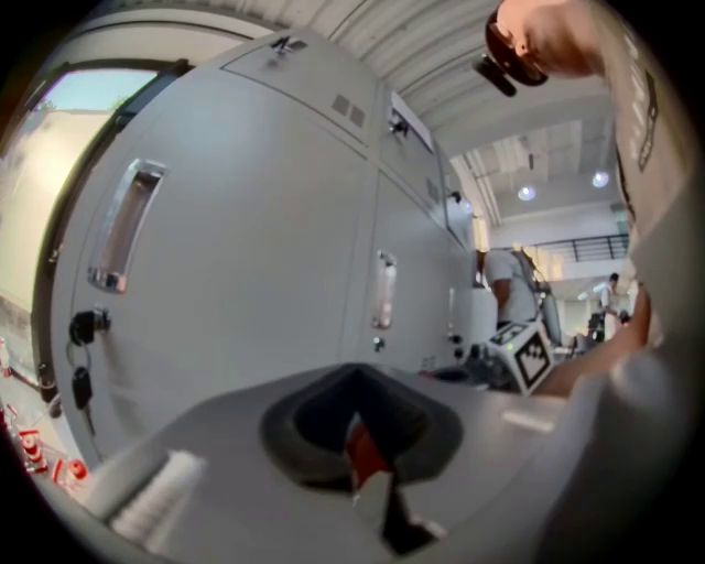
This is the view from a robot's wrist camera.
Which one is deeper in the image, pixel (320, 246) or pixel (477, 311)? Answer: pixel (477, 311)
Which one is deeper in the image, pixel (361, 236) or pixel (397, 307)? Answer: pixel (397, 307)
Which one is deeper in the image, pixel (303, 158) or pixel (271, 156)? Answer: pixel (303, 158)
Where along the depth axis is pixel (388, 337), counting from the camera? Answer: ~238 mm
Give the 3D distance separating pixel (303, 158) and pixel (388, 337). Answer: ~265 mm
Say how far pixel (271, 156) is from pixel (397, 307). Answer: ~259 mm
